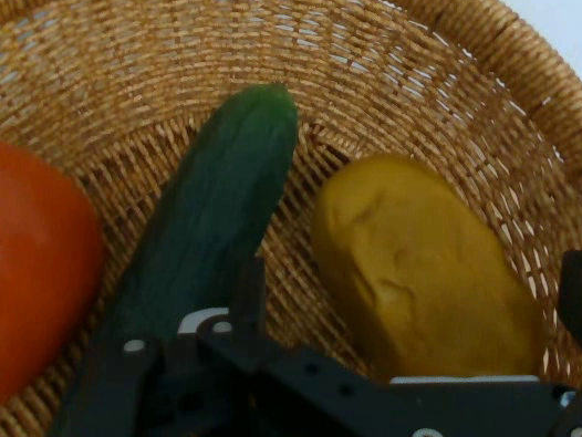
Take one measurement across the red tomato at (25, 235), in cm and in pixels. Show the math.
Physical size ~ 7.4 cm
Endpoints: (25, 152), (25, 385)
Apparent size = 385 - 152 = 233 px
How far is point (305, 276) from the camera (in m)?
0.263
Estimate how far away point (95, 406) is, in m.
0.111
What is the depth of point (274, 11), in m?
0.255
